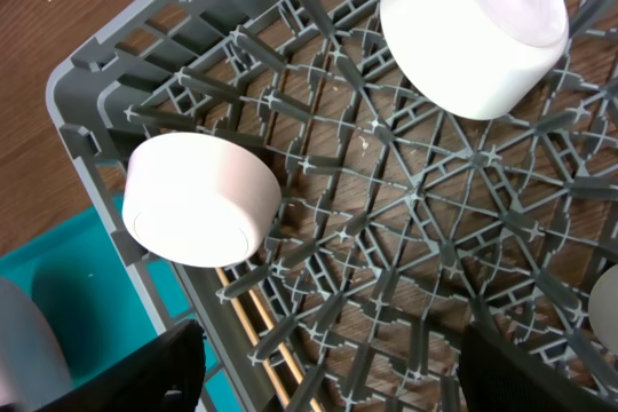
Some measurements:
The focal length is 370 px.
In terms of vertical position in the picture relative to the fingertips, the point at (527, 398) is further down.
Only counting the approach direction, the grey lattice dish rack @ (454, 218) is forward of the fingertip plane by 205mm.
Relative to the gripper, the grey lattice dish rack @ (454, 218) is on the right.
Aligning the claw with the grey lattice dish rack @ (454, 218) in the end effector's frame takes 102mm to the right and 67mm down.
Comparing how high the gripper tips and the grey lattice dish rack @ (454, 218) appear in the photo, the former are lower.
